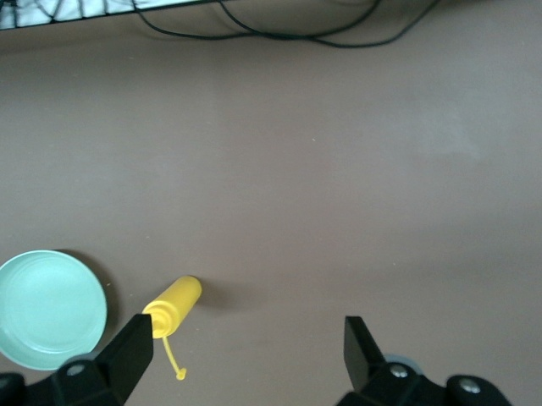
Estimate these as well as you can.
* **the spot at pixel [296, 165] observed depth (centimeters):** 54
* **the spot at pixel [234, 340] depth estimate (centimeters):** 55
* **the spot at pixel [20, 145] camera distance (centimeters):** 54
